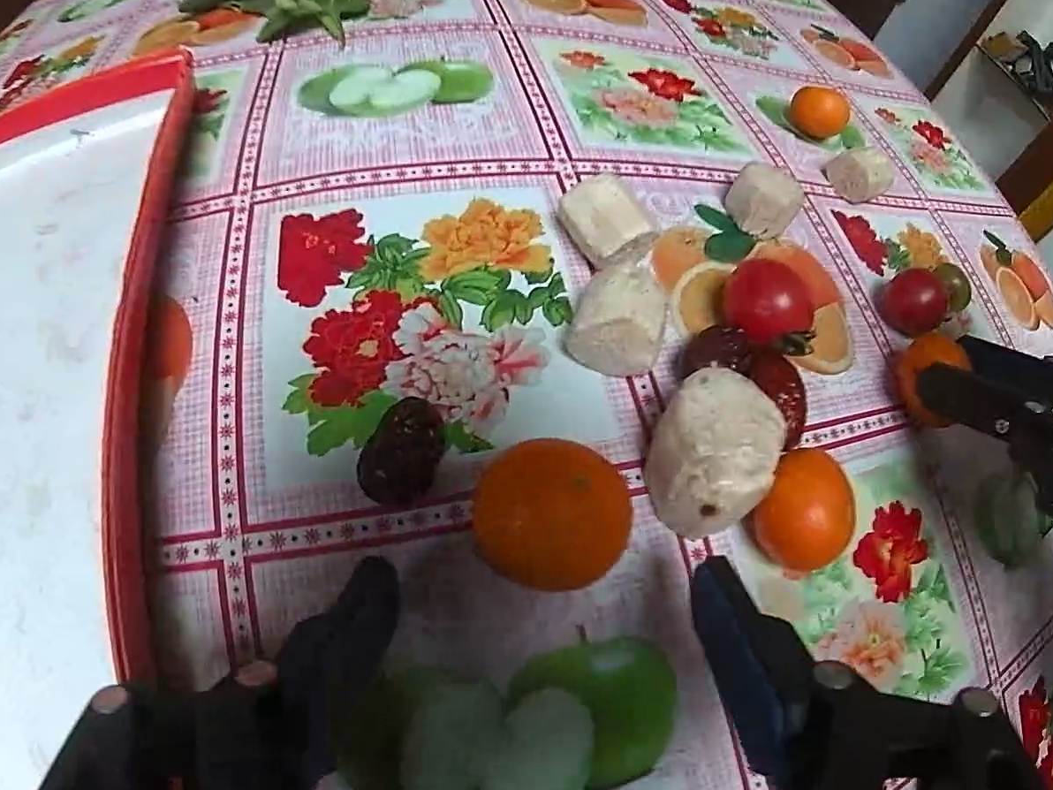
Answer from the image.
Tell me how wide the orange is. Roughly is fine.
Close to 3 cm.
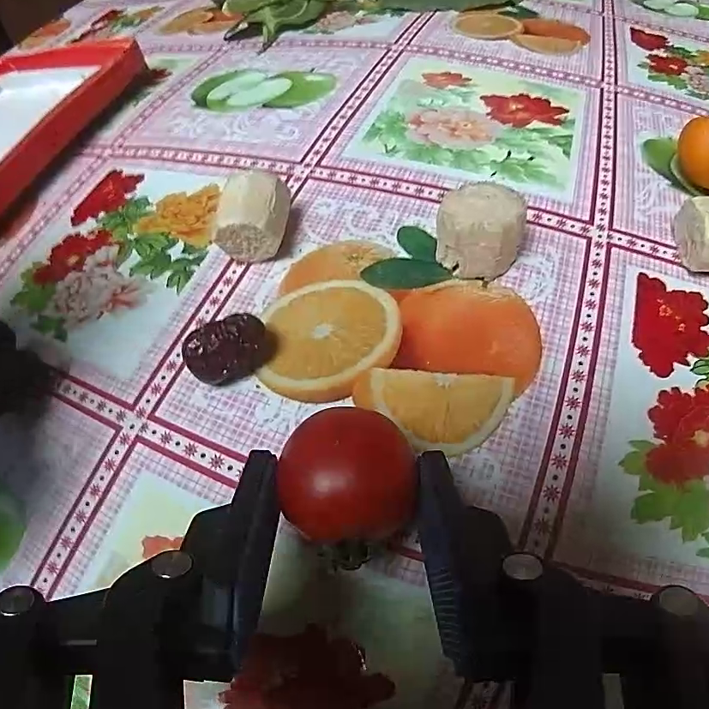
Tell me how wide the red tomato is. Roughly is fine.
Close to 3 cm.
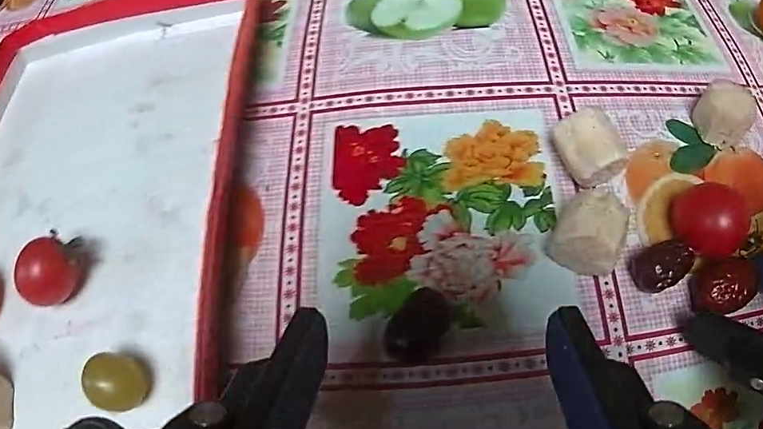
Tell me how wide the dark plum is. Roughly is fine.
Close to 2 cm.
